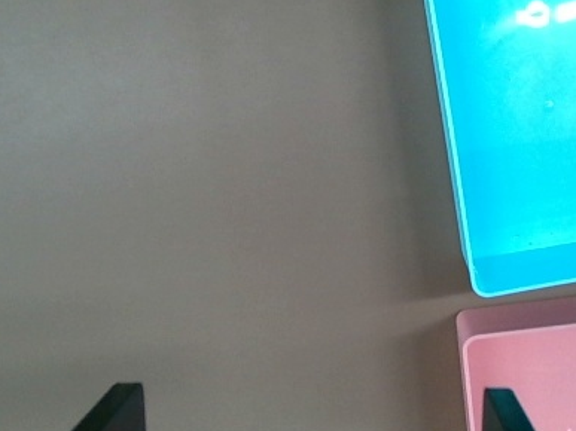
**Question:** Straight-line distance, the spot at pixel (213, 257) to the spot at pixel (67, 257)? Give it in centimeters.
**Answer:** 15.9 cm.

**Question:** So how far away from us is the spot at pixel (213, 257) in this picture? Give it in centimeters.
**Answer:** 63.6 cm.

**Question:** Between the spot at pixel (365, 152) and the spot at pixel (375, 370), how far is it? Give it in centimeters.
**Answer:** 24.1 cm.

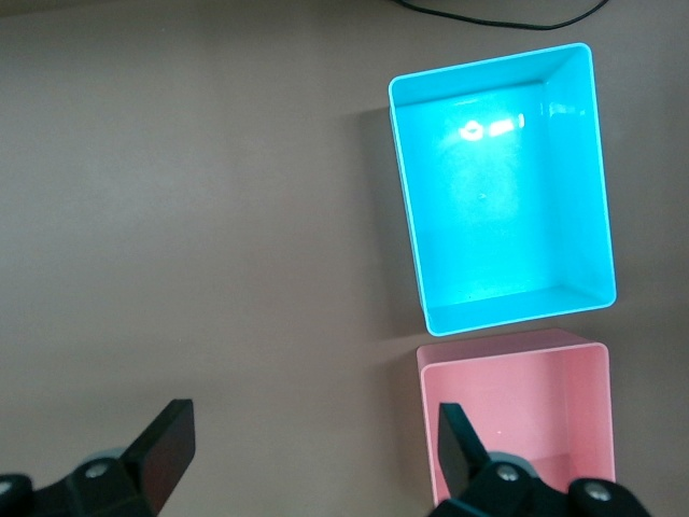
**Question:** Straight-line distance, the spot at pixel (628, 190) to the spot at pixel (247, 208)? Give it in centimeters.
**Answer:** 54.8 cm.

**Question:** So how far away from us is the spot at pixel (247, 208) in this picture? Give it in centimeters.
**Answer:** 60.2 cm.

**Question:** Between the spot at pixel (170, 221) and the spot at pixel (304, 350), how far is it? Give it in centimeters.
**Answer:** 27.3 cm.

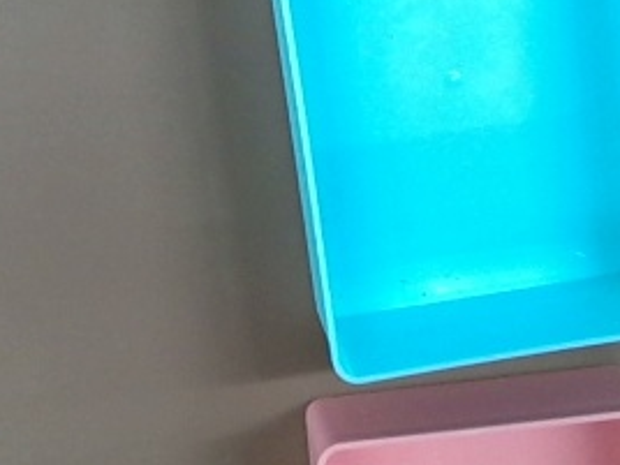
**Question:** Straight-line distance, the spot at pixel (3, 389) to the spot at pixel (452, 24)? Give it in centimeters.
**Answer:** 38.9 cm.

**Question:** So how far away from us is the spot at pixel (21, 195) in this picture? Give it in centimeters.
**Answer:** 57.5 cm.

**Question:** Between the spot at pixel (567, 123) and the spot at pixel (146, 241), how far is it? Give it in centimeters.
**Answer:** 29.1 cm.

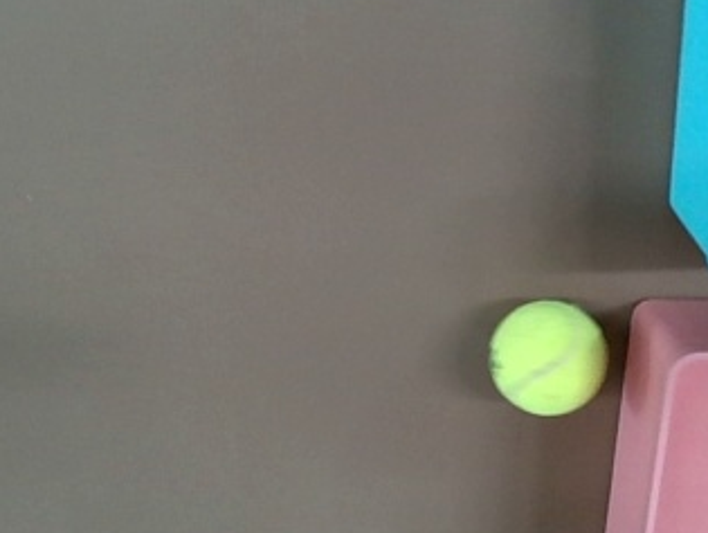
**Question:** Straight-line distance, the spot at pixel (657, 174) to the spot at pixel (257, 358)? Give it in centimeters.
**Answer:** 26.1 cm.

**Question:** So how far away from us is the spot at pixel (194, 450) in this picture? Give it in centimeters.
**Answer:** 55.5 cm.

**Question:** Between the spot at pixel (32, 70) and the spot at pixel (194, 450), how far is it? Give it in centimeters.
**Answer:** 24.4 cm.

